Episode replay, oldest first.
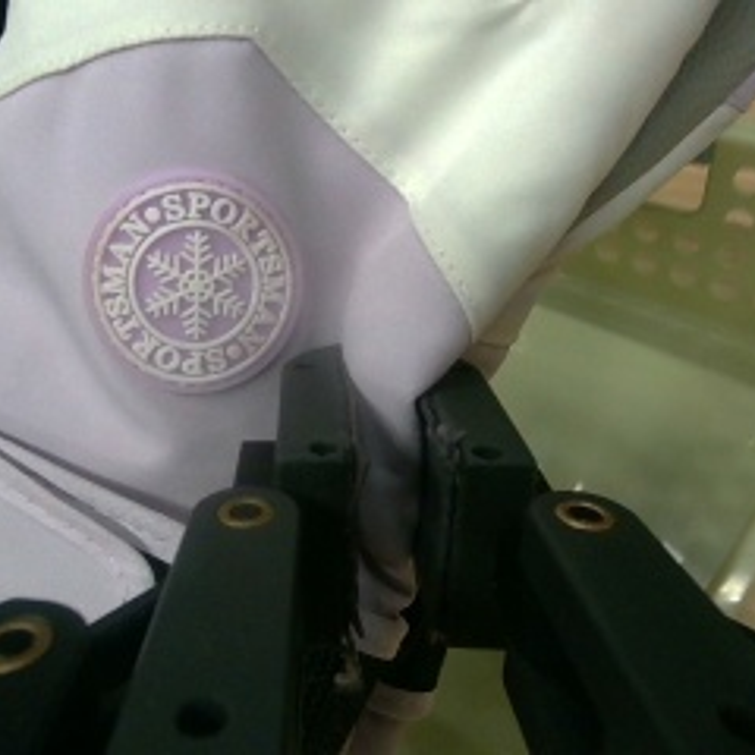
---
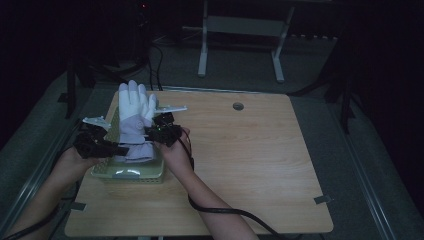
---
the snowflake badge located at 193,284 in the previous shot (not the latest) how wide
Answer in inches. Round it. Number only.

1

